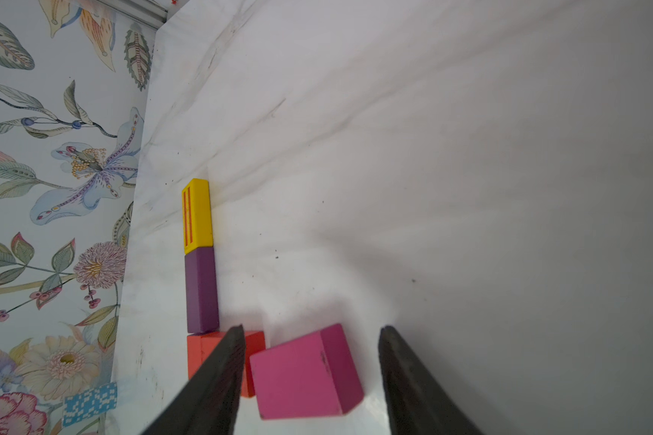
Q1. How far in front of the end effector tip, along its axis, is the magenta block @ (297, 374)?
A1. 0.2in

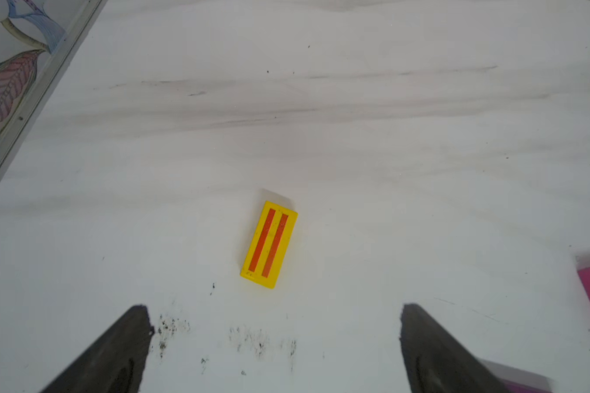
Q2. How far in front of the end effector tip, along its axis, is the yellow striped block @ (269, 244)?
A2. 4.5in

